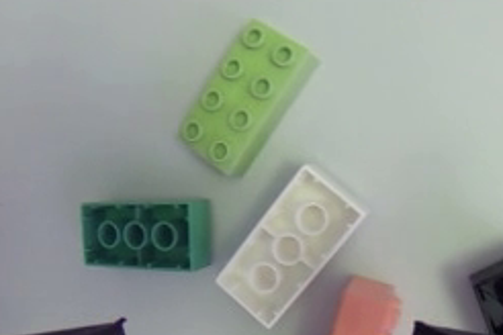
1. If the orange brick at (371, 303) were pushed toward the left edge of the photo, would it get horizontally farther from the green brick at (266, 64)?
no
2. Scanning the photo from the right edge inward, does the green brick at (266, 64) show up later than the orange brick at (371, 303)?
yes
